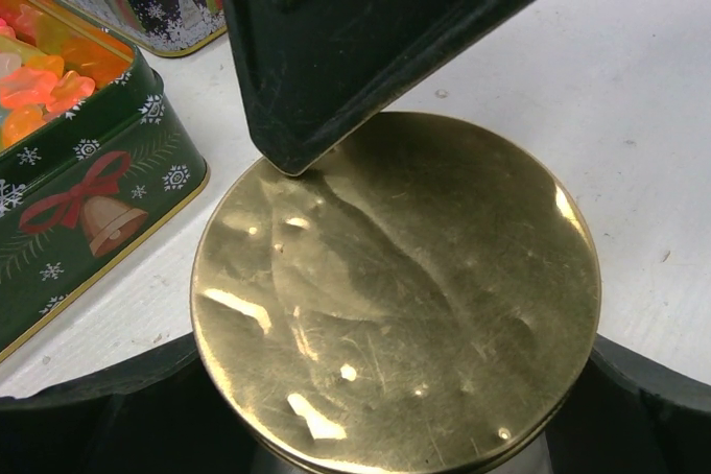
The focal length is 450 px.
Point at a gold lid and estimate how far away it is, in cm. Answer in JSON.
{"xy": [398, 303], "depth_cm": 8.5}
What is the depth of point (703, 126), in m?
0.203
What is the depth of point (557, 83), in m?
0.216
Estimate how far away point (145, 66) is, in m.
0.139
